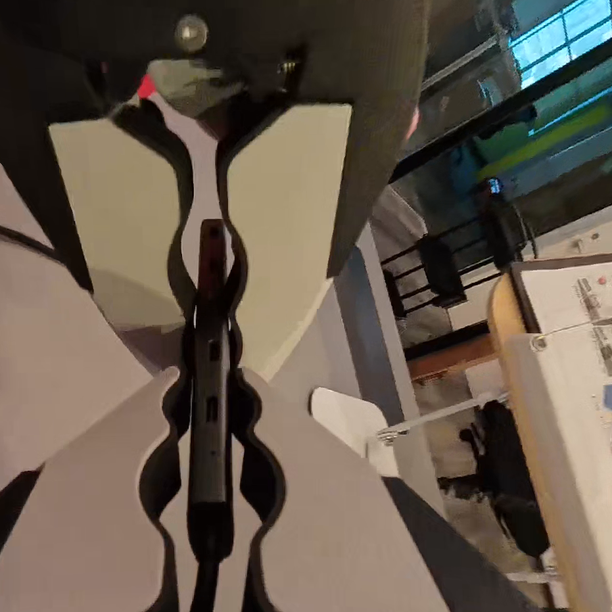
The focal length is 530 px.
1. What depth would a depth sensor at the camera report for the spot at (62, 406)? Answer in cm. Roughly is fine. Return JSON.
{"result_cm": 25}
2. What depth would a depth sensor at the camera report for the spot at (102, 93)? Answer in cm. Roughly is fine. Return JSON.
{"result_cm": 12}
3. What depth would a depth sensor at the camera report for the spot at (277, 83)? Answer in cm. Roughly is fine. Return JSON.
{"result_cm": 12}
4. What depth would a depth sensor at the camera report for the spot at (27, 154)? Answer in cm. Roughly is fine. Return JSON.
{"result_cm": 12}
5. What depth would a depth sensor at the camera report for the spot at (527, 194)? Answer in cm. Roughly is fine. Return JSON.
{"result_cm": 579}
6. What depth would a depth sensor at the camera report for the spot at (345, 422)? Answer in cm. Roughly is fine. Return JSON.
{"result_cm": 52}
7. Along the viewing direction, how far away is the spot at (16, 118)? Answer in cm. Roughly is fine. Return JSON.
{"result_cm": 12}
